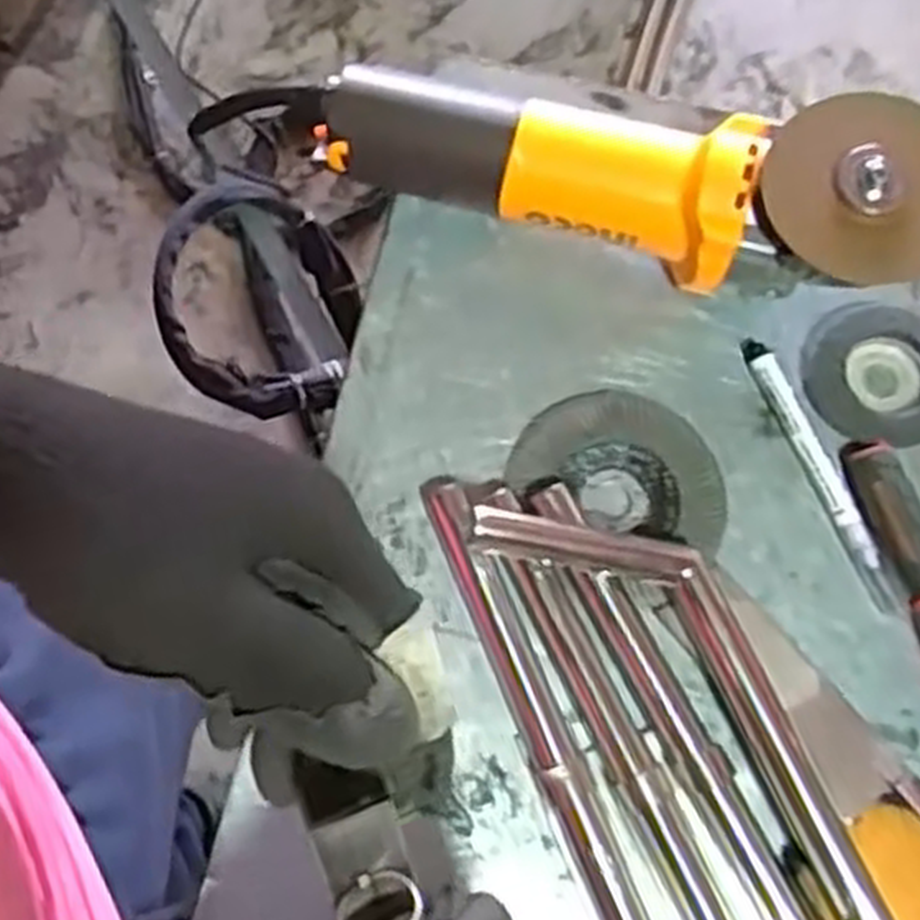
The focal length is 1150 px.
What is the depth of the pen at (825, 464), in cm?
51.3
